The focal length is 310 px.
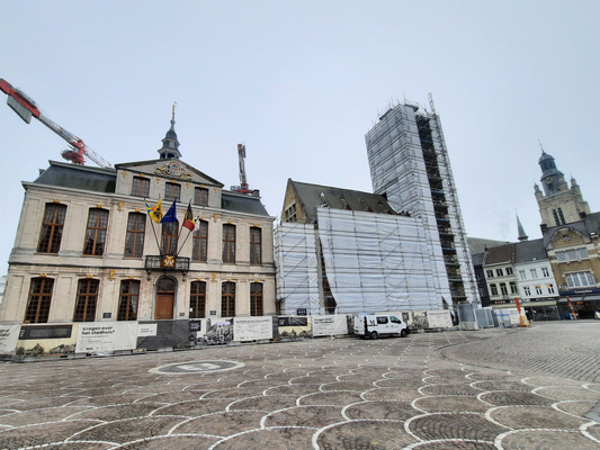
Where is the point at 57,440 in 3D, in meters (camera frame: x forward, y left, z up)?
(4.23, 3.28, -2.93)

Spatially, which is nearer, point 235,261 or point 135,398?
point 135,398

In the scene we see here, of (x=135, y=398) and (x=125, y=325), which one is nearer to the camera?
(x=135, y=398)

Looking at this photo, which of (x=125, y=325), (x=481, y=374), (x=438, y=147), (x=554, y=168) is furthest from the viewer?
(x=554, y=168)

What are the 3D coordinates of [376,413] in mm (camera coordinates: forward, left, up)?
(5084, -1239, -3054)

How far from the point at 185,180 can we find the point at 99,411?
75.4ft

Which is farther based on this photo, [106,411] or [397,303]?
[397,303]

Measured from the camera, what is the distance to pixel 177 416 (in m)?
5.16

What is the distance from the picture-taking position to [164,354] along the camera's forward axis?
16521 millimetres

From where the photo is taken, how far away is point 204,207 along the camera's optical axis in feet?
85.7

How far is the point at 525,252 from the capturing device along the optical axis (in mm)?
47941

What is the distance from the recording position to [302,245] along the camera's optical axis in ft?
91.6

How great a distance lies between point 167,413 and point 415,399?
14.7 feet

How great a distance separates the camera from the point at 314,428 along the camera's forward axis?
14.7 feet

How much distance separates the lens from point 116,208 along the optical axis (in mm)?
23580

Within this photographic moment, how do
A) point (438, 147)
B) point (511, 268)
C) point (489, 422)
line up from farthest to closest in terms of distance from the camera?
point (511, 268)
point (438, 147)
point (489, 422)

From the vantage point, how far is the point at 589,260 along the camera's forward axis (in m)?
40.8

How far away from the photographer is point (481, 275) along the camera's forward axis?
2062 inches

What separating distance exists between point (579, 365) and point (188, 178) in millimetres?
26380

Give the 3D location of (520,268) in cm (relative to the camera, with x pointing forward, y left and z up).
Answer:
(4703, -3295, -648)

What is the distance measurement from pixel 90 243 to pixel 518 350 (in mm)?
26214

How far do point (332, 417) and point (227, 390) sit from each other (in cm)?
313

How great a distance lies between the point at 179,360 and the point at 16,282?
46.9 feet
